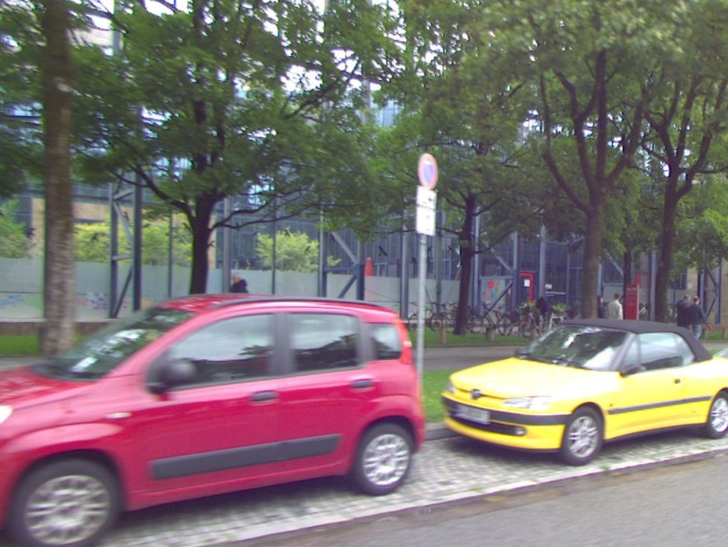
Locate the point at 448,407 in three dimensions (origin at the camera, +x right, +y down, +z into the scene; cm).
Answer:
(92, 137, 774)

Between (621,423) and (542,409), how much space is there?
1.12 meters

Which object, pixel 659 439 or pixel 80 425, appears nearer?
pixel 80 425

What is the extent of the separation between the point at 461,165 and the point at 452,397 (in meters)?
10.8

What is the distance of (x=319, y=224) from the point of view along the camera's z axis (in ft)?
80.8

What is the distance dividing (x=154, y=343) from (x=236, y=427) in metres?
0.77

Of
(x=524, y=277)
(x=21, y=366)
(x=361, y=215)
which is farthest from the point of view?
(x=524, y=277)

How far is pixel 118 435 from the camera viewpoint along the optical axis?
4757mm

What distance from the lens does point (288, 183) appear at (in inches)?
743

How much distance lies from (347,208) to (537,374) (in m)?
14.4

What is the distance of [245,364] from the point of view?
6.04 metres

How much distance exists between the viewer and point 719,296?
127 feet

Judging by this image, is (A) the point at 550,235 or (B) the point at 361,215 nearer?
(B) the point at 361,215

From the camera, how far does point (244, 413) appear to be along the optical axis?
5220 mm

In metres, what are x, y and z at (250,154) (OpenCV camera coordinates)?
(-2.19, -2.28, 15.39)

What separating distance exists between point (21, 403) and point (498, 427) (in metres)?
4.15

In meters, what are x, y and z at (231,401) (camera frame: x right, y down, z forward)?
(-0.88, 0.84, 5.17)

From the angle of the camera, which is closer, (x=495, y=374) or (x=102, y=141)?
(x=495, y=374)

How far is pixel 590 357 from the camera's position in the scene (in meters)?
7.45

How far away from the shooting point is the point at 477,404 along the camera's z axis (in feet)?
23.5

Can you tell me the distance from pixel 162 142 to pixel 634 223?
619 inches

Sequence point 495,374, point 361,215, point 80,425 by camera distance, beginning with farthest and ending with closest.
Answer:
point 361,215 > point 495,374 > point 80,425

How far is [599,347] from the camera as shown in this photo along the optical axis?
8.91 meters
